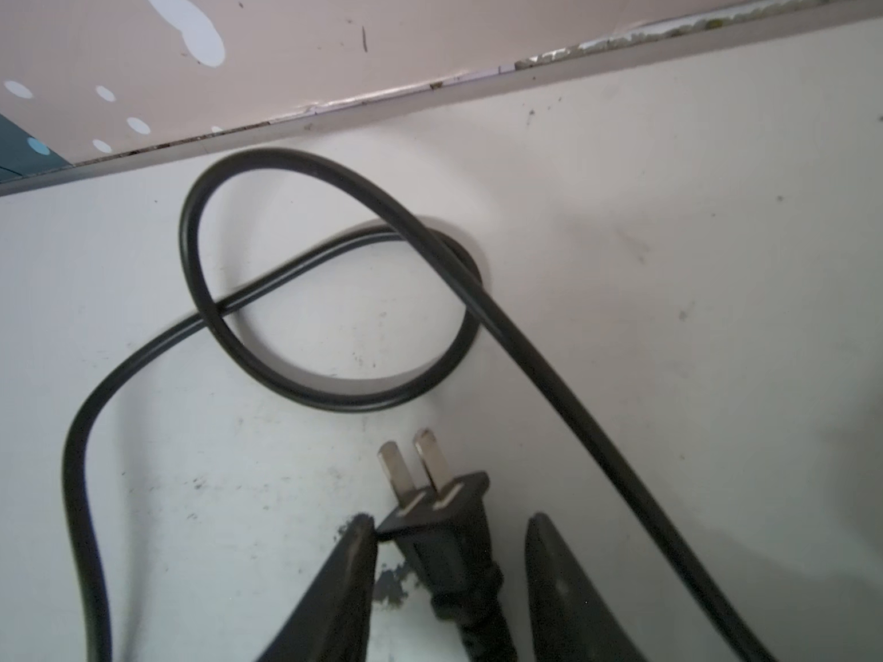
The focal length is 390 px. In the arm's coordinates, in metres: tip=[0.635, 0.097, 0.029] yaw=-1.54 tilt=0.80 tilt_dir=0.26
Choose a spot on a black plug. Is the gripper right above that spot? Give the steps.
Black plug: at (439, 546)
Spot straight below the gripper: (453, 534)
Error right in the picture ≈ 0.000 m
Error up in the picture ≈ 0.000 m
Picture right, in the arm's axes = (cos(yaw), sin(yaw)) = (cos(-1.54), sin(-1.54)) = (0.031, -1.000)
Picture up, in the arm's axes = (-sin(yaw), cos(yaw)) = (1.000, 0.031)
Move = error right × picture right + error up × picture up = 0.000 × (0.031, -1.000) + 0.000 × (1.000, 0.031) = (0.000, 0.000) m
New position = tip + move = (0.635, 0.097) + (0.000, 0.000) = (0.635, 0.097) m
Distance to move = √(0.000² + 0.000²) = 0.000 m
Lined up (within 0.02 m)? 0.000 < 0.02, so yes
